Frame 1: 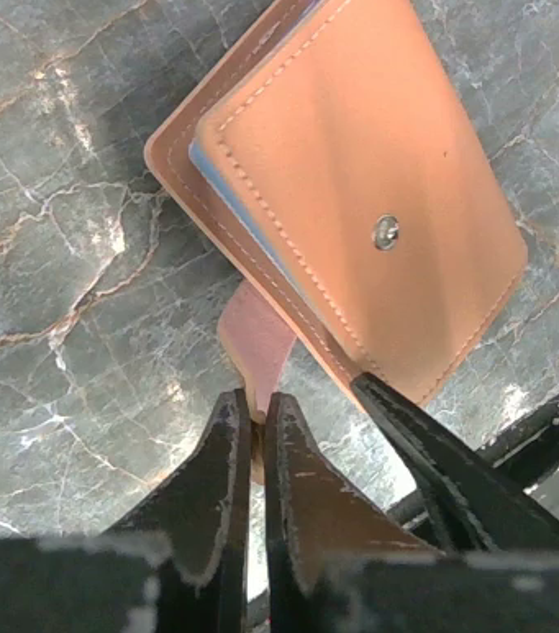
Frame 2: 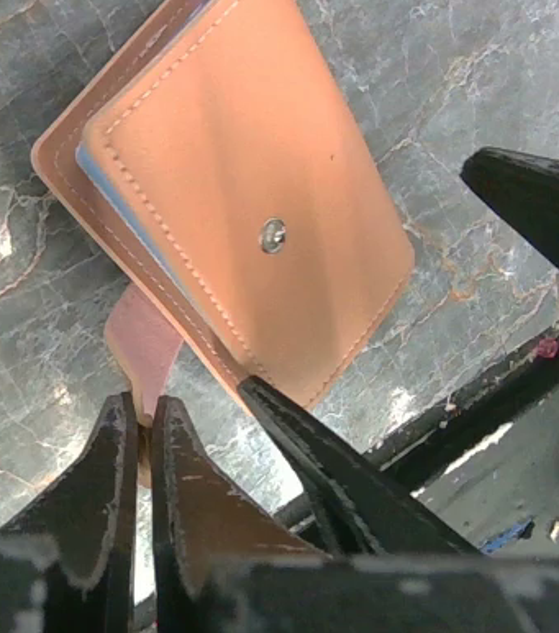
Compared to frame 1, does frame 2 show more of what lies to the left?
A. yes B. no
B
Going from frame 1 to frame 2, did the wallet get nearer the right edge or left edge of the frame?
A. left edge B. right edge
A
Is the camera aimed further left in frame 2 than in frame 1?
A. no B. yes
A
